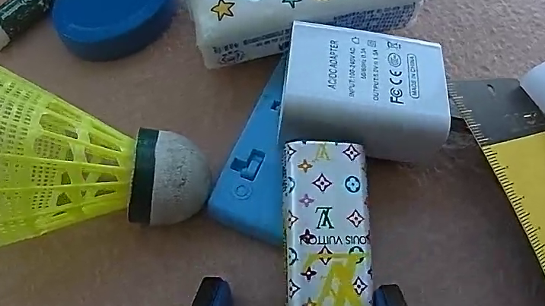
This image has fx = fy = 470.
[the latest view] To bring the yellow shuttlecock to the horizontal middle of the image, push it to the right.
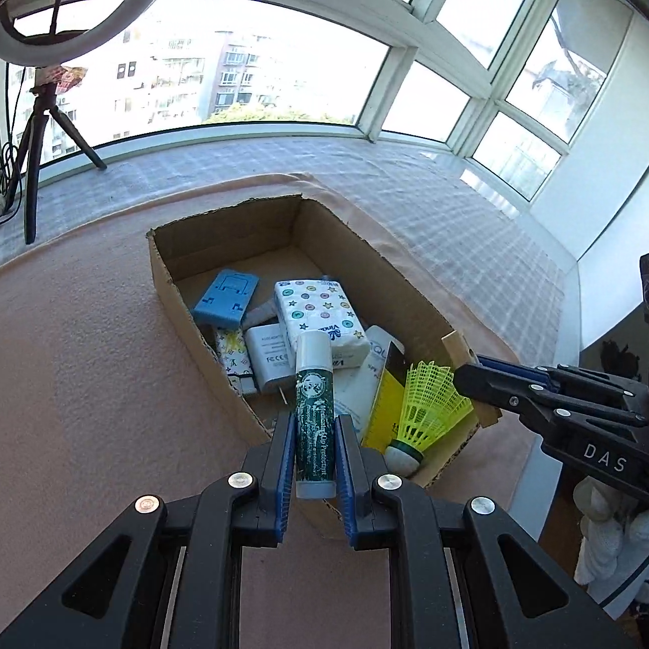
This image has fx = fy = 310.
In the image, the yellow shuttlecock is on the right.
